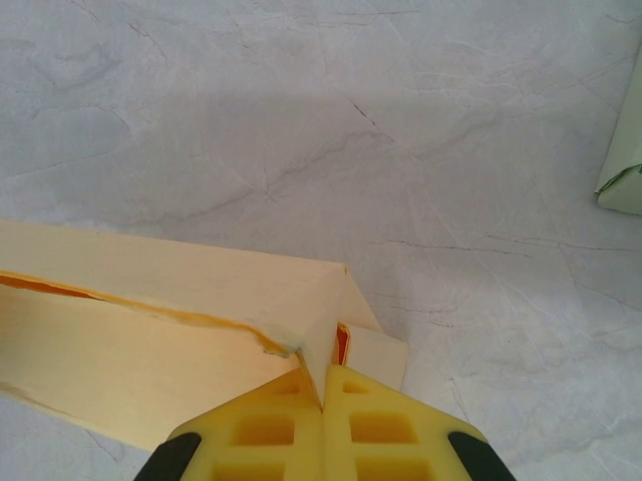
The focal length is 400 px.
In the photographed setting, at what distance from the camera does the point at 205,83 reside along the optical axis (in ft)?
0.828

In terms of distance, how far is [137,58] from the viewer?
276 millimetres

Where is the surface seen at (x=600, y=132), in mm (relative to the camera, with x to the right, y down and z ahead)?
(126, -48, 173)

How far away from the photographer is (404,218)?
19.6 cm

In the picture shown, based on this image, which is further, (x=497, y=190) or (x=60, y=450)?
(x=60, y=450)

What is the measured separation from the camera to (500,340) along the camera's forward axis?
0.174 meters

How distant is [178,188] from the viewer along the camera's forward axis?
0.246 m

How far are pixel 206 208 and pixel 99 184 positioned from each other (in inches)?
3.58

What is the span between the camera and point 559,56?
0.184 m

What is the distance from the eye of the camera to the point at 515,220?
179mm

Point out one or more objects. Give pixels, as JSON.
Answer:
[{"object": "box", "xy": [202, 301]}]

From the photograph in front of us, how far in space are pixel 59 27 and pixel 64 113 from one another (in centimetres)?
7.8

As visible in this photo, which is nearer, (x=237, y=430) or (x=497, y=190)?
(x=237, y=430)

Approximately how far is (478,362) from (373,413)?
0.124 m

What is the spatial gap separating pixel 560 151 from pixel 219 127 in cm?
18.5

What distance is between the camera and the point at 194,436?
6.3 centimetres

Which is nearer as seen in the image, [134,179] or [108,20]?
[134,179]

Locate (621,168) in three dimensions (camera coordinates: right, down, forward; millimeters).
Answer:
(110, -26, 140)
